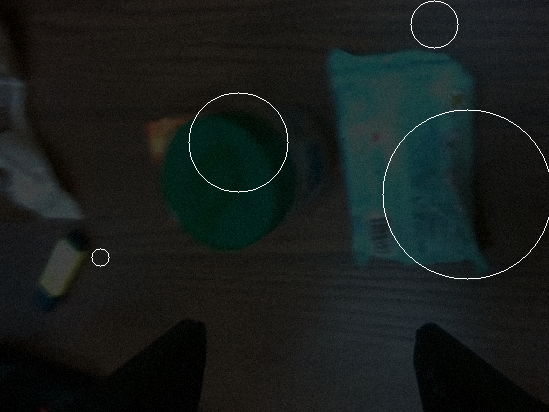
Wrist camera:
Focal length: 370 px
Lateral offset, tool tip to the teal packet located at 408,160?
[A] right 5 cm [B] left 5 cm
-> [A]
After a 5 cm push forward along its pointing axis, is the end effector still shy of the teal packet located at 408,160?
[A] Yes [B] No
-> [A]
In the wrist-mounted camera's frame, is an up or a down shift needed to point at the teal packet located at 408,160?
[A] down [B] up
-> [B]
